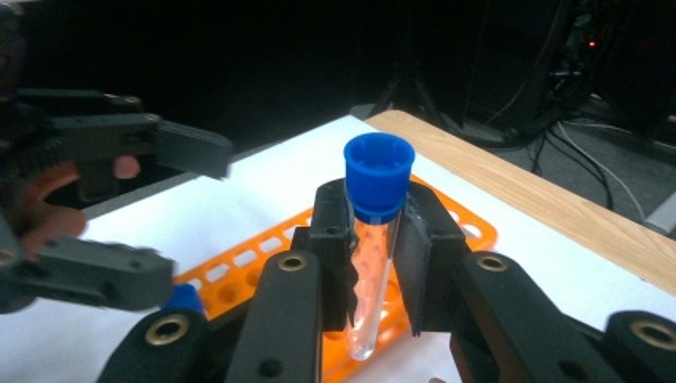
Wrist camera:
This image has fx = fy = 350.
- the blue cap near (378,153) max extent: 0.020 metres
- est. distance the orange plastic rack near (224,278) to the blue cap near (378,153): 0.218 metres
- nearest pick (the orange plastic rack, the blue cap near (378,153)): The blue cap
